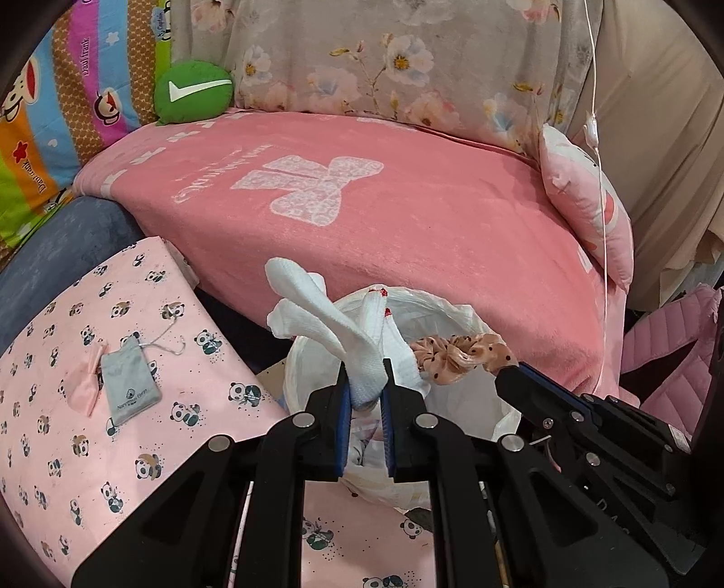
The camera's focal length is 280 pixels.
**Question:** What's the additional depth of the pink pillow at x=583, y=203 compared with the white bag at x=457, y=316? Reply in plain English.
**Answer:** 9.3 centimetres farther.

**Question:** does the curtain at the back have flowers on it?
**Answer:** Yes, it's floral.

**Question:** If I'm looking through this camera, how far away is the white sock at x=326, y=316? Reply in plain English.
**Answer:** About 9.6 centimetres from the camera.

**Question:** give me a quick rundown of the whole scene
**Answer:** The gripper is holding a pale sock-like cloth over a container lined with a white bag, with a brown scrunchie at the rim. Behind it is a seat or bed covered in a pink blanket with a bow design, with a green cushion and a pink pillow on it. On the left, a pink panda-print cloth has two small drawstring pouches lying on it.

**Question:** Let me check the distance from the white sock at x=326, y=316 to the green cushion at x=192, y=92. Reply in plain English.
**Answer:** Roughly 120.1 centimetres.

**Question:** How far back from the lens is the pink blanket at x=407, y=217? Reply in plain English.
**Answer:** About 41.4 centimetres.

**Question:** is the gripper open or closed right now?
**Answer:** It's mostly closed, with the jaws pinching a pale sock-like cloth.

